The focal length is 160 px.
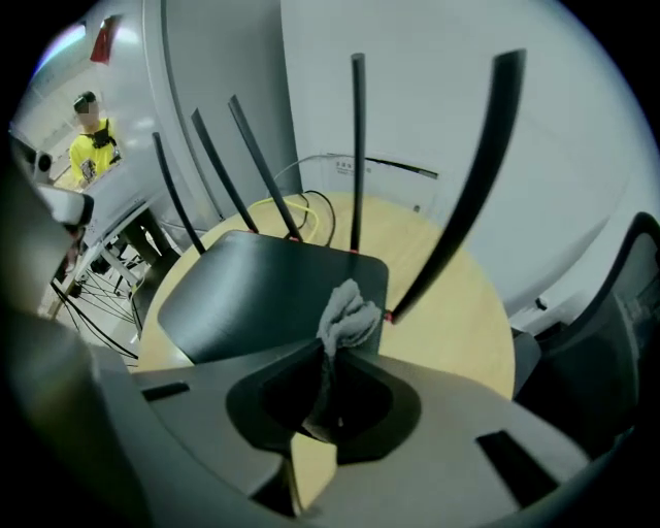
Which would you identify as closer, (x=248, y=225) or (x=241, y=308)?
(x=241, y=308)

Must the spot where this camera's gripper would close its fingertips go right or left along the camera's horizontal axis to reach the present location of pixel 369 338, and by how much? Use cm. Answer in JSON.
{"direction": "right", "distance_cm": 4.0}

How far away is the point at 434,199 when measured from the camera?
0.30m

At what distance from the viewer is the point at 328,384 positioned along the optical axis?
9.5 cm

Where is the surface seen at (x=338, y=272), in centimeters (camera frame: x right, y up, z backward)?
(1.0, -1.2, -16.2)

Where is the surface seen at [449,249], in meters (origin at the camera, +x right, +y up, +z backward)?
(0.063, 0.007, -0.070)

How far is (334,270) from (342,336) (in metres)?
0.08

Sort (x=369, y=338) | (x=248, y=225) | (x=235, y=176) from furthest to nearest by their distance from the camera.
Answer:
(x=235, y=176) → (x=248, y=225) → (x=369, y=338)

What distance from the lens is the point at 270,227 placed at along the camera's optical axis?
0.981ft

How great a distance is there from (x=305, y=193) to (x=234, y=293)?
325 millimetres

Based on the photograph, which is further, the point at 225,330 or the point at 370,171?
the point at 370,171

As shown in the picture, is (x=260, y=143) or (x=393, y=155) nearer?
(x=393, y=155)

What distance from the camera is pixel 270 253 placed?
186mm

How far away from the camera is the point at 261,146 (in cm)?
44.7

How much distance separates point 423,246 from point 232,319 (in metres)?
0.29

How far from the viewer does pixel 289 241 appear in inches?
7.78

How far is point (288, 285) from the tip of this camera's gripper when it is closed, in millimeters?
67

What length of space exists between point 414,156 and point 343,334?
0.39 m

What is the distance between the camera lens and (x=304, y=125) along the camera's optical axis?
355 millimetres

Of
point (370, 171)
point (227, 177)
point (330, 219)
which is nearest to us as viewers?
point (227, 177)

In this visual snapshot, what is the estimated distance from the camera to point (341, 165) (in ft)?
1.26

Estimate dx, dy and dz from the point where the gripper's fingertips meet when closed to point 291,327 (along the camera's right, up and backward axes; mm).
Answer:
(-26, -4, -20)

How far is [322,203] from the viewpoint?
347 mm

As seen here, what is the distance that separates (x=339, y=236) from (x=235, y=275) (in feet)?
0.58

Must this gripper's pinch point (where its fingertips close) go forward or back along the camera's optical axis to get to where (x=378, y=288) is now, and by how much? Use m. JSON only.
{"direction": "forward", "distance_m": 0.041}

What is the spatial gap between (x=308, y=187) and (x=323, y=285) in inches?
17.91

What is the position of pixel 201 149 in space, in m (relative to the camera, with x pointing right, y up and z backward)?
(-0.306, 0.269, -0.259)
